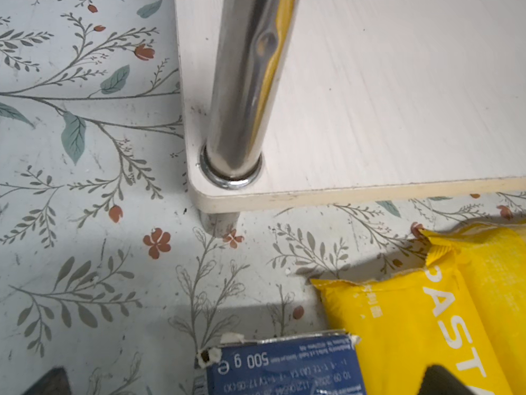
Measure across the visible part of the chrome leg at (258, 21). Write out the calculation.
Real size ≈ 2.1 cm
Edge pixels: (221, 12), (289, 29)
Size in the image = √((289 - 221)² + (29 - 12)²) = 70 px
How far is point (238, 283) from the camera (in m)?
0.21
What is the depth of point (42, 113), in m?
0.24
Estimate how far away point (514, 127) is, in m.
0.21
